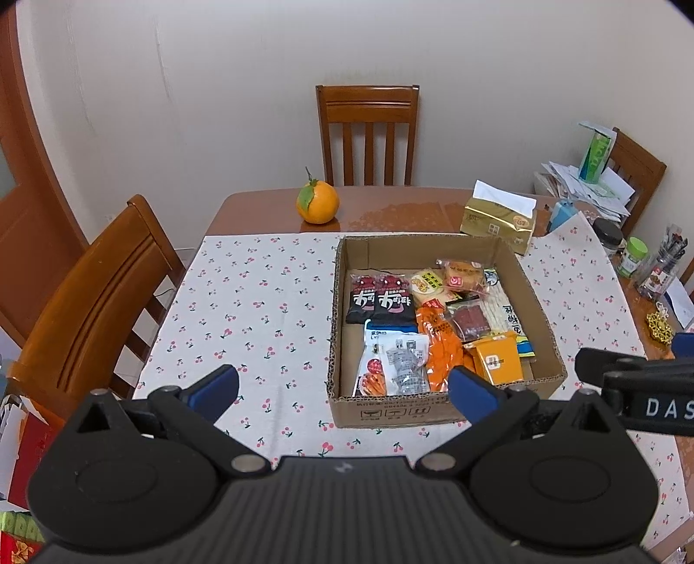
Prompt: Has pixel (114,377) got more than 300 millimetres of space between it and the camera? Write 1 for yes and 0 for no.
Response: 1

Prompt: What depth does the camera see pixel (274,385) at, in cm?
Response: Pixel (274,385) sits about 37.0 centimetres away.

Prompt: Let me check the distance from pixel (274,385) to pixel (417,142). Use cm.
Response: Around 117.9 centimetres, point to point.

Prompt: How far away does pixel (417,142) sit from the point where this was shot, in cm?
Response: Depth: 121.2 centimetres.

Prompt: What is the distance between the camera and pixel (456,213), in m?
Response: Close to 0.619 metres.

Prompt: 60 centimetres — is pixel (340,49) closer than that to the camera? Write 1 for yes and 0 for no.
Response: 0

